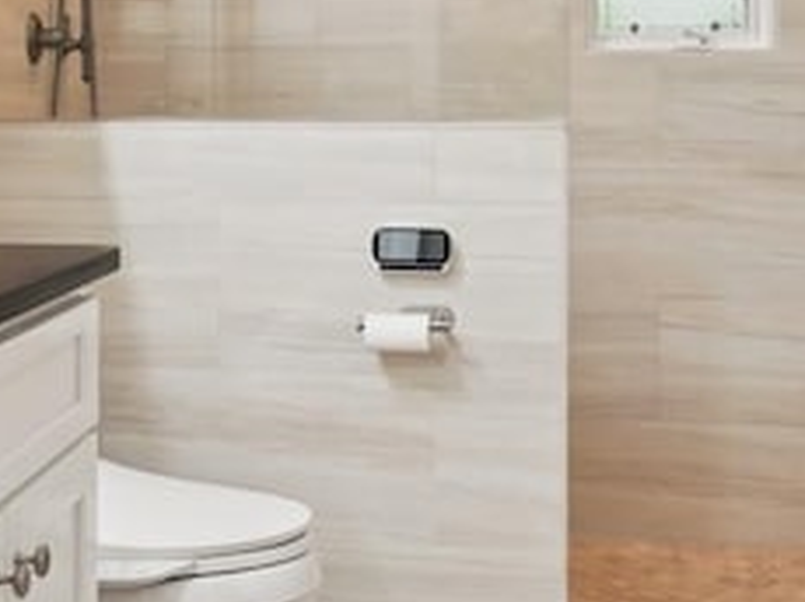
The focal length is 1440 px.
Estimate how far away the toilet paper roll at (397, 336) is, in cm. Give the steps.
Edge pixels: (359, 333), (434, 333)
True size ≈ 12.7 cm
Apparent size = 434 − 359 = 75 px
Depth = focal length × true size / apparent size = 1440 × 12.7 / 75 = 243.8 cm
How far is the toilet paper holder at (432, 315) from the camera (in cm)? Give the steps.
Edge pixels: (358, 320), (456, 321)
True size ≈ 16.8 cm
Apparent size = √((456 − 358)² + (321 − 320)²) = 98 px
Depth = focal length × true size / apparent size = 1440 × 16.8 / 98 = 246.9 cm
